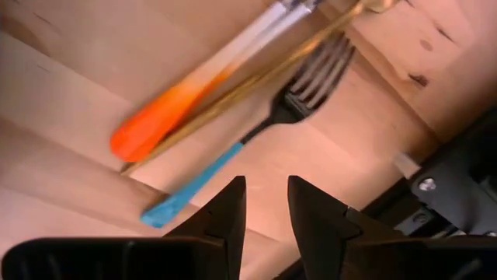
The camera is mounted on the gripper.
If the items were listed from top to bottom as they appear in the image, would the orange-handled fork at 135,139 come after the blue-handled fork at 306,92? Return JSON. -> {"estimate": "yes"}
If the robot's leftward approach in the camera view was meant to end in line with the orange-handled fork at 135,139, which error did it make, stopped short or overshot? Return JSON. -> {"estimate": "stopped short"}
If a sheet were pulled sideways across the picture so it covered the orange-handled fork at 135,139 before the blue-handled fork at 306,92, which side would it come from, left or right? Return JSON. -> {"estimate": "left"}
